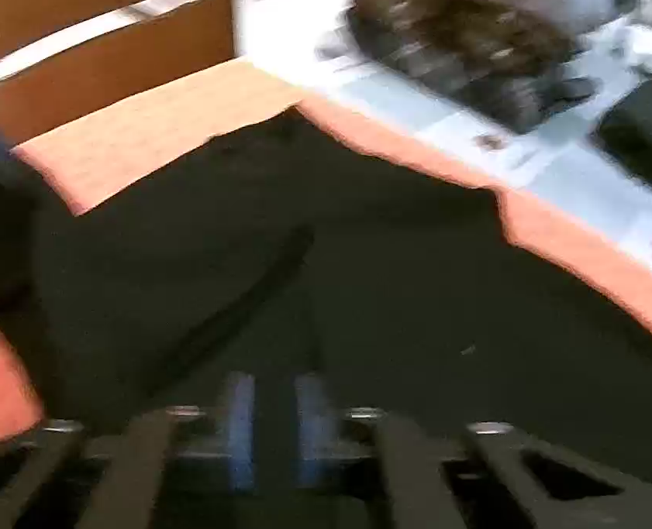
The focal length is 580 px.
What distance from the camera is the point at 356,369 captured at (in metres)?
0.298

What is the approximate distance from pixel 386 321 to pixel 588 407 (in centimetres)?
12.9

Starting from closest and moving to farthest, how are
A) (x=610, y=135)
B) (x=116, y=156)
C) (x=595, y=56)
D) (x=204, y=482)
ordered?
(x=204, y=482) → (x=116, y=156) → (x=610, y=135) → (x=595, y=56)

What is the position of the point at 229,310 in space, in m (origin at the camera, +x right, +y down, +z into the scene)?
(-0.054, 0.027, 0.324)

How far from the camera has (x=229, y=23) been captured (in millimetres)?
689

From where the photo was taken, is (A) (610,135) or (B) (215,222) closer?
(B) (215,222)

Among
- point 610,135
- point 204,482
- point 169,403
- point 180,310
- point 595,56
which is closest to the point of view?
point 204,482

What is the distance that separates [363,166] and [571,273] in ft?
0.539

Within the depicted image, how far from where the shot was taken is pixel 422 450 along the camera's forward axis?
83mm

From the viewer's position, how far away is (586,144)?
0.522m

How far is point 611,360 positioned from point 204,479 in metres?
0.306

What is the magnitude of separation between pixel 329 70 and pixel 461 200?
0.789 ft

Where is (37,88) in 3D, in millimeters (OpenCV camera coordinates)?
(-302, -186, 535)

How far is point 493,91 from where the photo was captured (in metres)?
0.498

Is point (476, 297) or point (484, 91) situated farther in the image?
point (484, 91)

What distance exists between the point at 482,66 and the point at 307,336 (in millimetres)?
323

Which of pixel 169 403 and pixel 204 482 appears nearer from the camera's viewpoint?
pixel 204 482

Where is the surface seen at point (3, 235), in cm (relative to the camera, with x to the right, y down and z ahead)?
(-13.6, -1.2, 21.7)

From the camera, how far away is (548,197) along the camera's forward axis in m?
0.454

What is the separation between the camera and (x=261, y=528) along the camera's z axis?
23.4cm

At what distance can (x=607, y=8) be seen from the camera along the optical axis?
434mm

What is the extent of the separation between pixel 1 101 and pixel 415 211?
1.384ft

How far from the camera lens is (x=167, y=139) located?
0.445m
